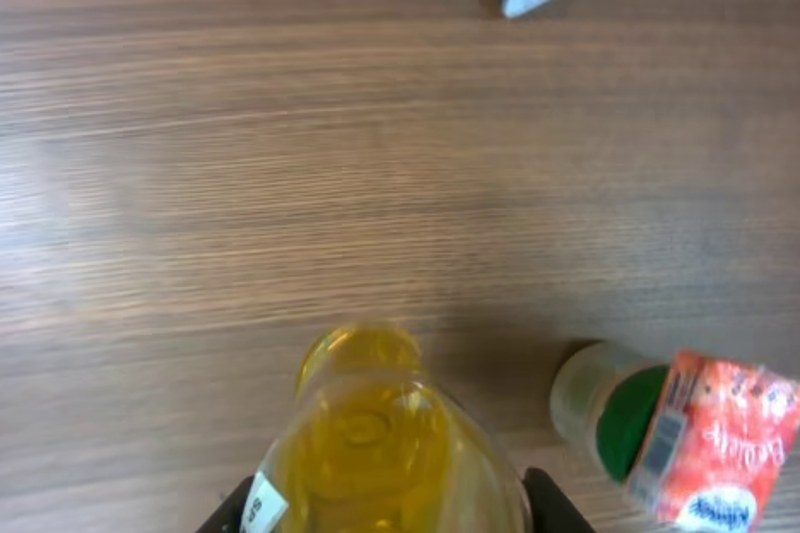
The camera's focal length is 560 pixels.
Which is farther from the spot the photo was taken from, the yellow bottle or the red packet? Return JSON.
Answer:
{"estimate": "red packet"}
